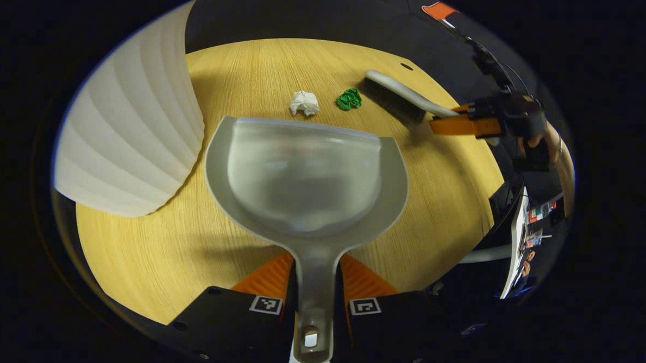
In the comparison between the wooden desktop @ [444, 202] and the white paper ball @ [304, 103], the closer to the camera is the white paper ball.
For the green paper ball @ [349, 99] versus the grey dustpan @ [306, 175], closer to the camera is the grey dustpan.
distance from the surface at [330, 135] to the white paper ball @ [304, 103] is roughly 0.06 m
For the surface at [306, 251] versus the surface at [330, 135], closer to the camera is the surface at [306, 251].
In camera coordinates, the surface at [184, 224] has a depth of 0.11 m.
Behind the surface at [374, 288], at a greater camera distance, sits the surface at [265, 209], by 0.07 m.
